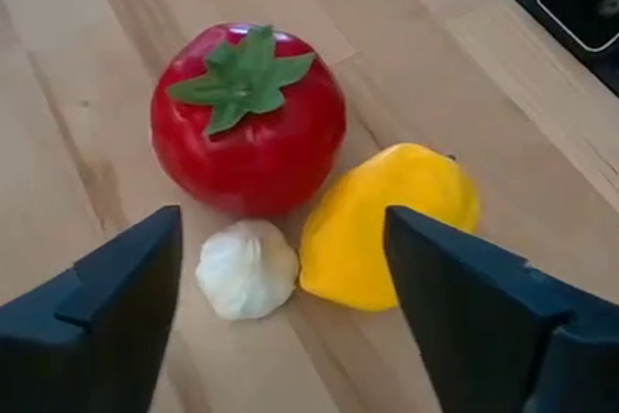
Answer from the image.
- width of the garlic bulb @ <246, 270>: 33 mm
- the tomato depth estimate: 145 mm
